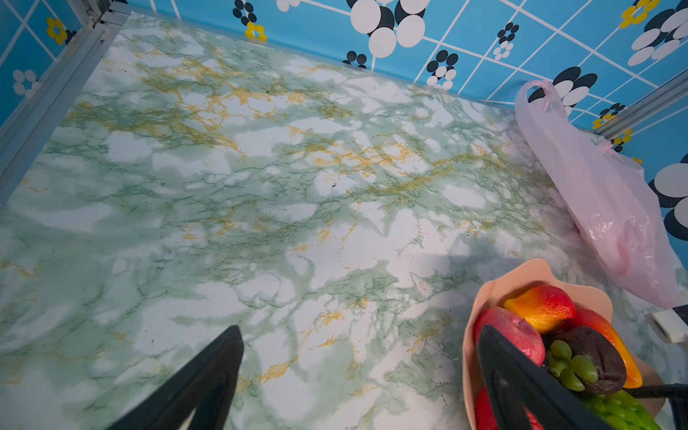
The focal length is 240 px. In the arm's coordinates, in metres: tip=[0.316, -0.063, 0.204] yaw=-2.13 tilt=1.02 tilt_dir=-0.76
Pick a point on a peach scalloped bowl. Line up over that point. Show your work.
Peach scalloped bowl: pixel (531, 273)
Going straight down, the gripper lands at: (301, 346)
Offset right in the picture ≈ 0.267 m
Offset up in the picture ≈ 0.069 m
Picture right, in the arm's axes = (cos(yaw), sin(yaw)) = (cos(-2.13), sin(-2.13)) = (-0.531, -0.848)
Picture up, in the arm's axes = (-sin(yaw), cos(yaw)) = (0.848, -0.531)
Move = offset right · picture right + offset up · picture up = 0.267 · (-0.531, -0.848) + 0.069 · (0.848, -0.531) = (-0.083, -0.263) m
New position = tip + move = (0.316, -0.063) + (-0.083, -0.263) = (0.233, -0.326) m
Length of the move = √((-0.083)² + (-0.263)²) = 0.276 m
Lined up already (within 0.02 m)? 0.276 ≥ 0.02, so no
